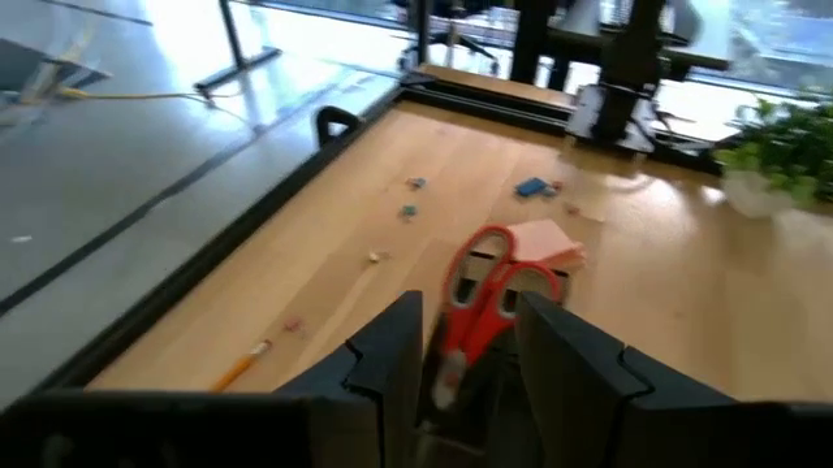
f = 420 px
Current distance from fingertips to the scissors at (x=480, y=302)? 19.9 cm
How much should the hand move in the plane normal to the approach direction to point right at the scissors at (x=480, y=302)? right 3.3 cm; down 9.1 cm
